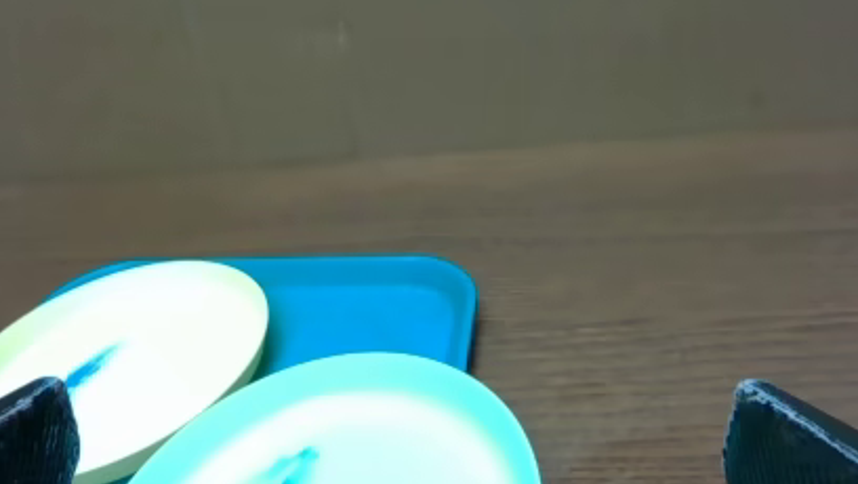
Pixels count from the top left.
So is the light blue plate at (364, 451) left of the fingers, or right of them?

left

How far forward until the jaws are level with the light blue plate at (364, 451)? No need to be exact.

approximately 0.16 meters

